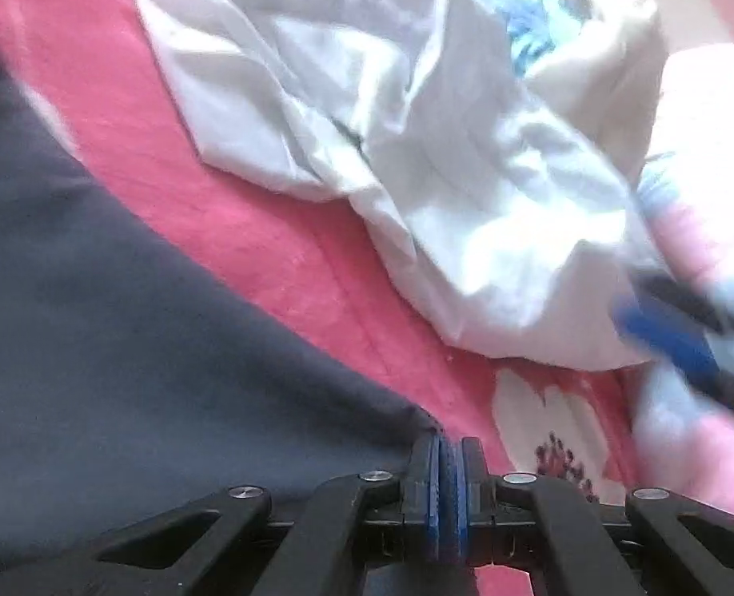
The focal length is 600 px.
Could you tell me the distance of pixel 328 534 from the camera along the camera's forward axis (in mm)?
81

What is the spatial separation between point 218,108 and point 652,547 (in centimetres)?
30.2

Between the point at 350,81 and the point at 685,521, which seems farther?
the point at 350,81

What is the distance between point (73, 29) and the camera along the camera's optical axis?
26.0cm

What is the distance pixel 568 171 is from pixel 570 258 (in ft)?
0.258

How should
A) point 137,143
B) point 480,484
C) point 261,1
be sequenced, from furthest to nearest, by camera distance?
1. point 261,1
2. point 137,143
3. point 480,484

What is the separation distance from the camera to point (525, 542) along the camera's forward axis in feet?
0.299

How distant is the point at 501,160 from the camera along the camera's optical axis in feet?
1.382

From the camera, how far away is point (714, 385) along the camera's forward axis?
0.247 m

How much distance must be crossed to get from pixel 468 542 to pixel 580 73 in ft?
1.513

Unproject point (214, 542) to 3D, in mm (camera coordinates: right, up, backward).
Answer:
(-23, -35, -80)

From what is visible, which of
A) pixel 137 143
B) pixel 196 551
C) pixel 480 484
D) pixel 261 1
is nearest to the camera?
pixel 196 551

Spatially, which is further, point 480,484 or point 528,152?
point 528,152

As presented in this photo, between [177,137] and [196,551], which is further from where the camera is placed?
[177,137]

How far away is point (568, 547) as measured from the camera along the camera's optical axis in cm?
7.3

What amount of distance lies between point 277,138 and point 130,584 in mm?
294

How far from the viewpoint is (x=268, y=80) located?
33.4cm

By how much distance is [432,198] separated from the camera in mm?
397

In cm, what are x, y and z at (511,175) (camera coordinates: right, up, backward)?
(10.3, 8.9, -42.0)

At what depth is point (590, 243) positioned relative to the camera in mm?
376

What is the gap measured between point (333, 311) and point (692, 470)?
39.7 centimetres

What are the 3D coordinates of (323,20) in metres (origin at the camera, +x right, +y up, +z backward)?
(-0.033, 0.183, -0.370)

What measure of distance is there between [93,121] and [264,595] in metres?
0.245
